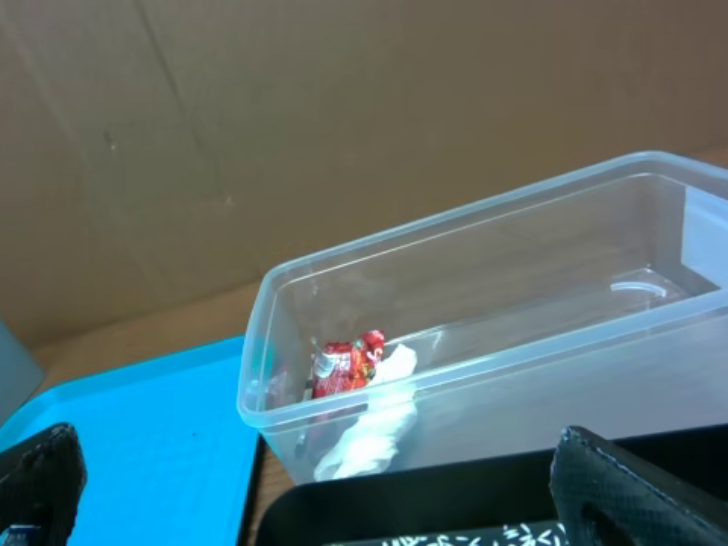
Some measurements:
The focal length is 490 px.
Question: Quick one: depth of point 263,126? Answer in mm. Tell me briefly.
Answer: Its depth is about 563 mm.

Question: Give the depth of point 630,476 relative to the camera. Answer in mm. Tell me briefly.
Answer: I'd estimate 77 mm.

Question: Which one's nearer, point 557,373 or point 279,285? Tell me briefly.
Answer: Point 557,373 is nearer.

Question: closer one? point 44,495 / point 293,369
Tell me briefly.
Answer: That would be point 44,495.

